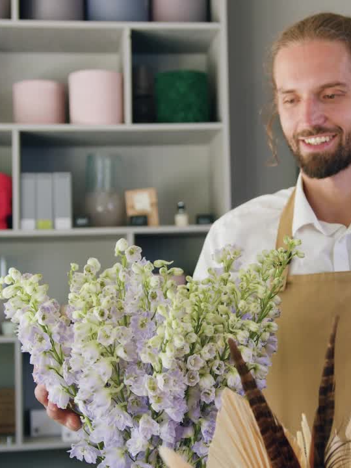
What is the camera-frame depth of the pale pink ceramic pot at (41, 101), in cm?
287.3
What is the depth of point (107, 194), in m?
2.936
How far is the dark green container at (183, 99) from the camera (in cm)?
287.9
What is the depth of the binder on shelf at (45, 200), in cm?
281.4
